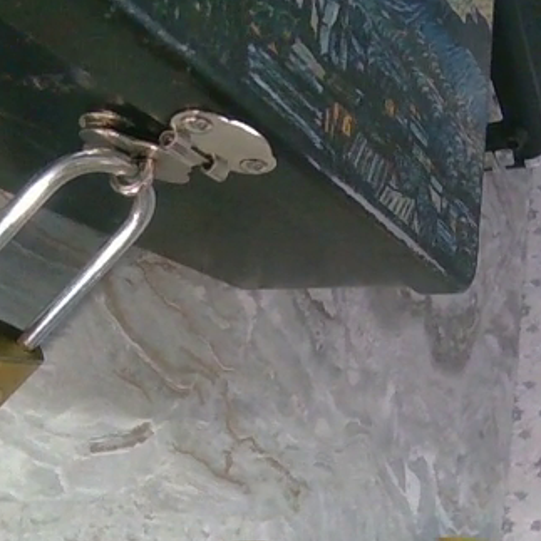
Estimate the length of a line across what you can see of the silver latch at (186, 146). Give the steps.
Physical size ≈ 2.8 cm
Edge pixels: (113, 147), (269, 145)
Apparent size = √((269 − 113)² + (147 − 145)²) = 156 px
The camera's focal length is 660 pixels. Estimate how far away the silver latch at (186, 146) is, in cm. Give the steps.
Distance = focal length × physical size ÷ apparent size = 660 × 2.8 ÷ 156 = 11.8 cm
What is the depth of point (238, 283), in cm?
23.2
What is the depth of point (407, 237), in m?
0.162
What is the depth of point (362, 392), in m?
0.334
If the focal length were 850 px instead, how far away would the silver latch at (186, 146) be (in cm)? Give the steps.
Distance = focal length × physical size ÷ apparent size = 850 × 2.8 ÷ 156 = 15.3 cm
